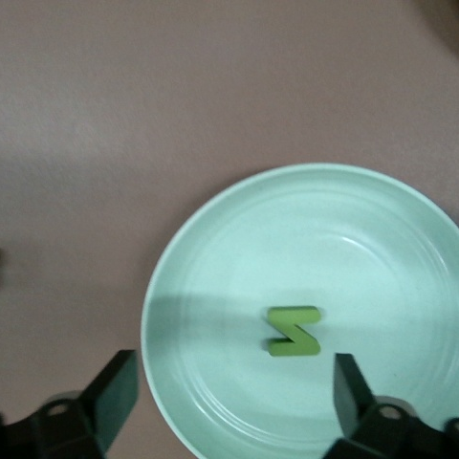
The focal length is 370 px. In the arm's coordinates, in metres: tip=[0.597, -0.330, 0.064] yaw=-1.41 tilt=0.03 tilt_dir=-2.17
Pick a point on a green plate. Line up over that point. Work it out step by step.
Green plate: at (333, 240)
Where the gripper would land: (240, 325)
Error right in the picture ~ 0.057 m
Error up in the picture ~ 0.052 m
Picture right, in the arm's axes = (cos(yaw), sin(yaw)) = (cos(-1.41), sin(-1.41)) = (0.160, -0.987)
Picture up, in the arm's axes = (-sin(yaw), cos(yaw)) = (0.987, 0.160)
Move = error right * picture right + error up * picture up = 0.057 * (0.160, -0.987) + 0.052 * (0.987, 0.160) = (0.060, -0.048) m
New position = tip + move = (0.597, -0.330) + (0.060, -0.048) = (0.657, -0.378) m
Distance to move = sqrt(0.060**2 + (-0.048)**2) = 0.077 m
Lined up before the move (within 0.02 m)? 0.077 >= 0.02, so no
